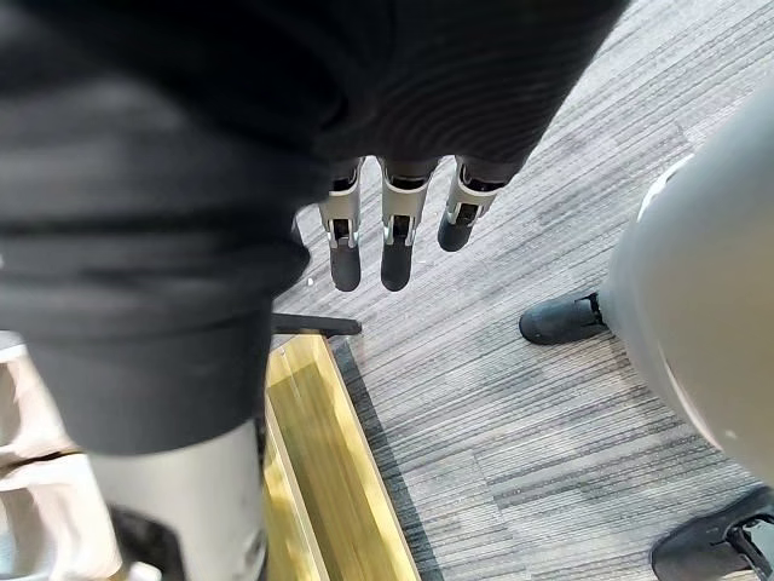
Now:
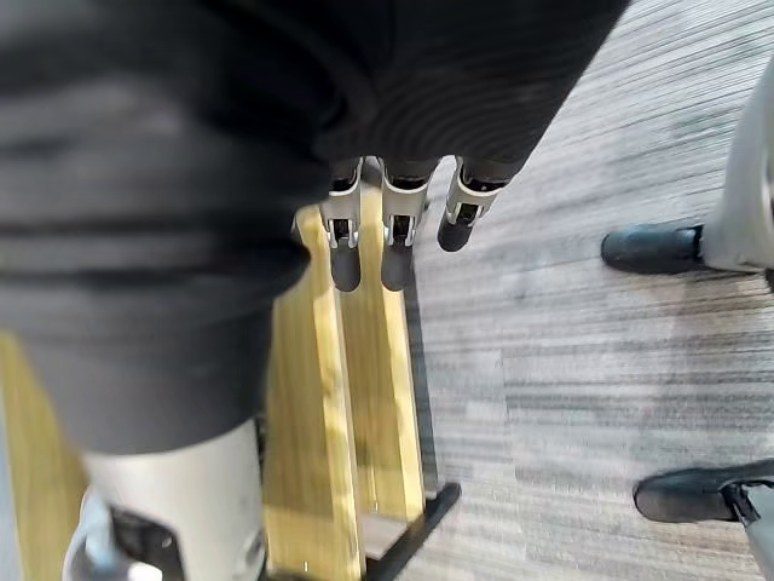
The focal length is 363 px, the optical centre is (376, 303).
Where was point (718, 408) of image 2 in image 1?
[687, 451]
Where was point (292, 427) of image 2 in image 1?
out of view
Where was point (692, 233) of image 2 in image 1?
[588, 301]
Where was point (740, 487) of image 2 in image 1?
[742, 529]
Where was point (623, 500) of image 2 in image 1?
[644, 575]
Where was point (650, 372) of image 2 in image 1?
[611, 433]
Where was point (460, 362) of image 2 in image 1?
[438, 471]
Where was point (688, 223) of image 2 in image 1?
[583, 291]
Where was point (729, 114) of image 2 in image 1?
[579, 195]
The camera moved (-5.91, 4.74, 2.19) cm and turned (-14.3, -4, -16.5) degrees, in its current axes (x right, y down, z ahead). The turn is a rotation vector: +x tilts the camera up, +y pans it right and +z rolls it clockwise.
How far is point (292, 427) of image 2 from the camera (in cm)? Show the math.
Same point in image 1: out of view, so can't triangulate
Estimated depth ≈ 43.8 cm
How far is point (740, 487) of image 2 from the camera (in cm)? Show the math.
Same point in image 1: (742, 529)
Lens distortion: too large to triangulate
Estimated depth ≈ 41.5 cm
